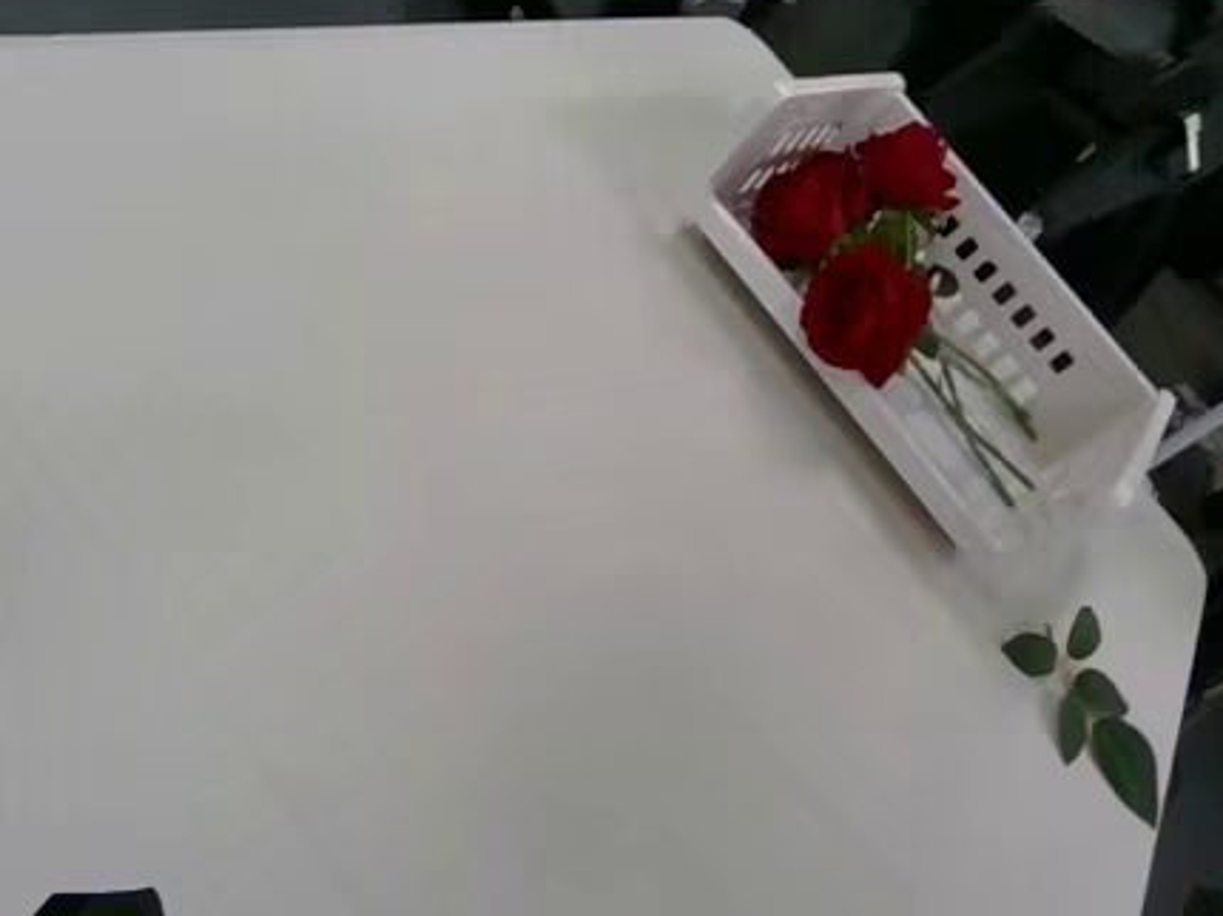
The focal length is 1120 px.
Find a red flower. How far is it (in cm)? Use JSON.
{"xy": [917, 163], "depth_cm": 84.2}
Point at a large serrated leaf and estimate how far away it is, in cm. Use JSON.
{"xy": [1124, 758], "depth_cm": 74.5}
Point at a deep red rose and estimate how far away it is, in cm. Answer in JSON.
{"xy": [866, 308], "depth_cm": 73.1}
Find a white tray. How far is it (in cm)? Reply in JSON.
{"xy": [1116, 411], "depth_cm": 92.7}
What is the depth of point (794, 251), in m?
0.83
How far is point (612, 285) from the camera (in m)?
0.71
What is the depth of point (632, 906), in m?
0.45
